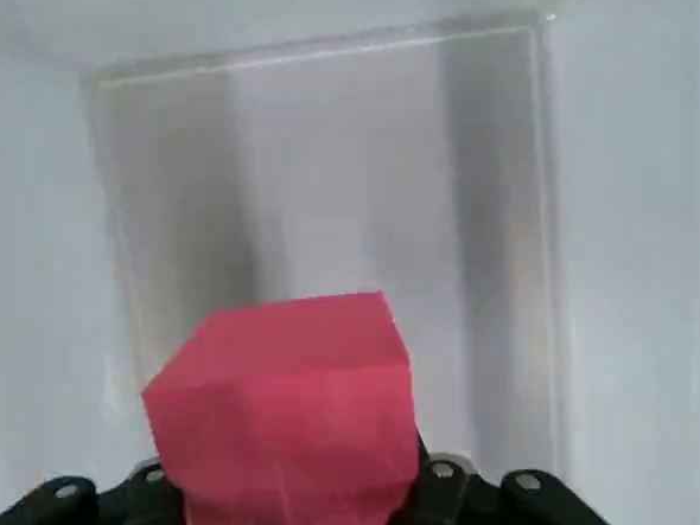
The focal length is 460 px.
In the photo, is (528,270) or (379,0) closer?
(379,0)

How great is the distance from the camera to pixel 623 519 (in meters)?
0.20

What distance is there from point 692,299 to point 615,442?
0.281 feet

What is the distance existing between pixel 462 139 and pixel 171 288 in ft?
0.52

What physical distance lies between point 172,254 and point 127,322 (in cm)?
4.3

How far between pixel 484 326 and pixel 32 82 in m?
0.24

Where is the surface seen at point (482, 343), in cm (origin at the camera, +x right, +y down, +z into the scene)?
(6.6, 4.0, 22.9)

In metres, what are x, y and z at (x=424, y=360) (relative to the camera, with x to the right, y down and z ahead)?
(0.037, 0.049, 0.231)

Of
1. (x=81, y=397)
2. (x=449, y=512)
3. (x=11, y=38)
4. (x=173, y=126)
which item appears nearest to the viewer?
(x=449, y=512)

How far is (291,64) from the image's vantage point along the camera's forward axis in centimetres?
21.0

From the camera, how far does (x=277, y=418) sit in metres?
0.10

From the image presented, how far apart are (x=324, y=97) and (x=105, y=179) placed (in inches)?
4.42

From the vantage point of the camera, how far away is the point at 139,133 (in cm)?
21.5

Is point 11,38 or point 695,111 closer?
point 695,111

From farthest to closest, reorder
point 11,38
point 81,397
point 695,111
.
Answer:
point 81,397
point 11,38
point 695,111

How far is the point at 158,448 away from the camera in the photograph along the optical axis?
0.325ft

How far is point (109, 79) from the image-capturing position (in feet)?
0.69

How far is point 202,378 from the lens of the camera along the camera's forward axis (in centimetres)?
9.8

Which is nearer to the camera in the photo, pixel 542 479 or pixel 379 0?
pixel 542 479

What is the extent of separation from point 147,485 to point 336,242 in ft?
0.46

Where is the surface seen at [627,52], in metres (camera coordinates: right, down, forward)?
(0.098, -0.074, 0.163)

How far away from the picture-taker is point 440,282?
0.23m

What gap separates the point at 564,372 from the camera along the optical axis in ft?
0.75
